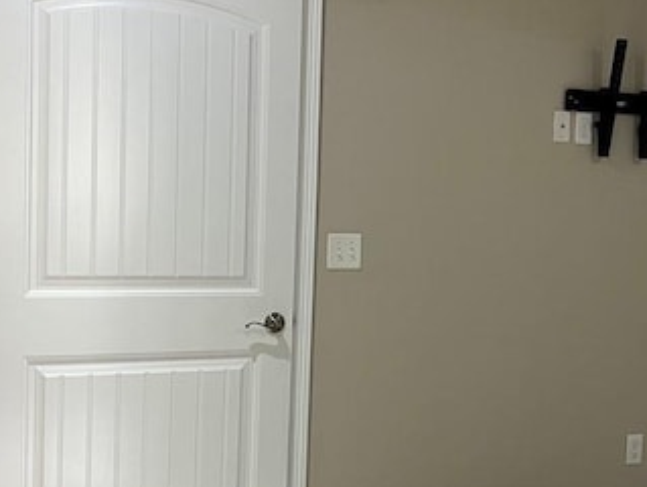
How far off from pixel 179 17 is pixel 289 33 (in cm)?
35

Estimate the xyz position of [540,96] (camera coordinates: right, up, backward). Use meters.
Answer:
(0.79, 0.54, -3.57)

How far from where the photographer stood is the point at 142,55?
121 inches

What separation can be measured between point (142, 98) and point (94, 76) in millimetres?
152

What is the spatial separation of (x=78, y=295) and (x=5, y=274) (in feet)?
0.70

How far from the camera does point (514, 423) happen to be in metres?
3.62

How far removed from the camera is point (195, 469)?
3236 mm

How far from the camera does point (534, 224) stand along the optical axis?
359 cm

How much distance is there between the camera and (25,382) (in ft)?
9.99

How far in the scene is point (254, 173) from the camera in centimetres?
321

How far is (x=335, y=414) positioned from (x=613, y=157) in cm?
144

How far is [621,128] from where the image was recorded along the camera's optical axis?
146 inches

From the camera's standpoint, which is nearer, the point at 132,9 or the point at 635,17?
the point at 132,9

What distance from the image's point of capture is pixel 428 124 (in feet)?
11.2

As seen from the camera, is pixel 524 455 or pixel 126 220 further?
pixel 524 455

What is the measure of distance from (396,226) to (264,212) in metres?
0.47

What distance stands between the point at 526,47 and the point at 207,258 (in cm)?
137

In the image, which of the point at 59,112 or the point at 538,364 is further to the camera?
the point at 538,364

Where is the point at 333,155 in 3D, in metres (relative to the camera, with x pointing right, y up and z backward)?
(0.04, 0.29, -3.28)

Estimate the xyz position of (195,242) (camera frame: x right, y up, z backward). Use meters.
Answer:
(-0.40, 0.00, -3.17)

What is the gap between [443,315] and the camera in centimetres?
348
